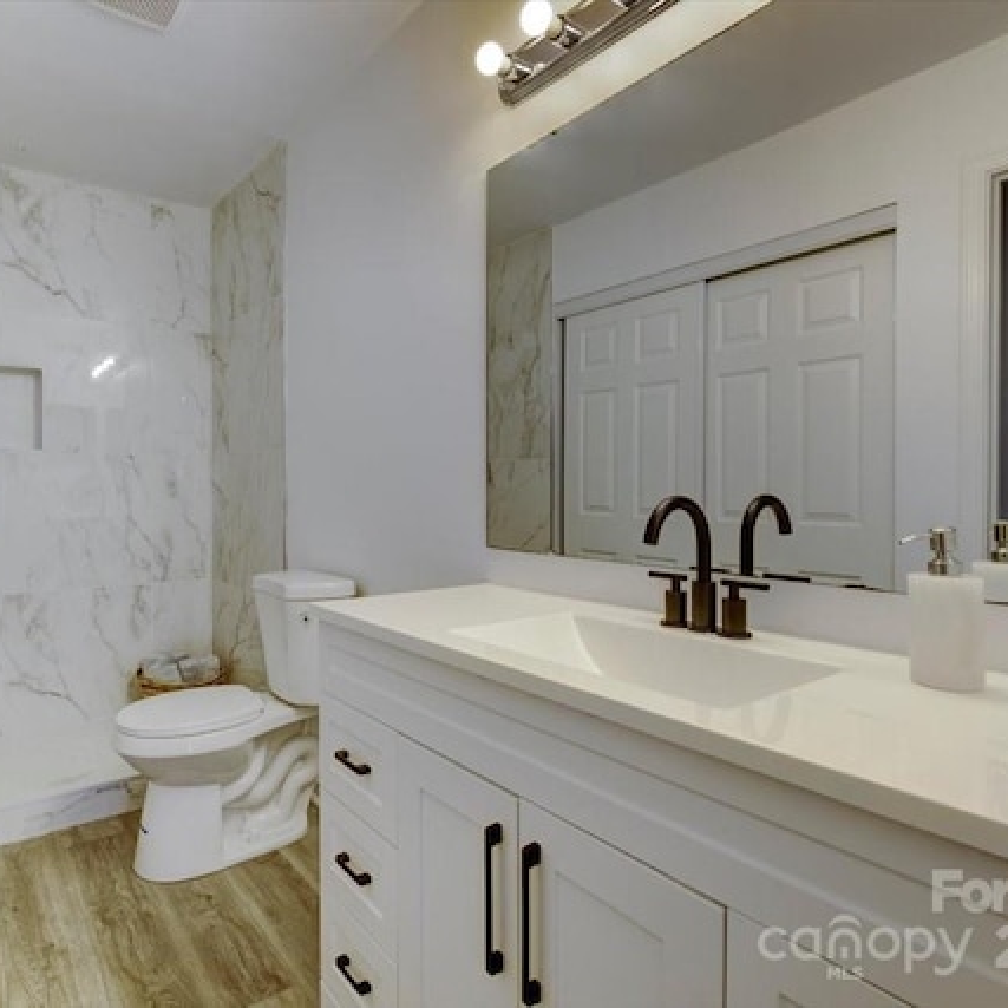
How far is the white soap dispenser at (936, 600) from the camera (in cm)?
84.2
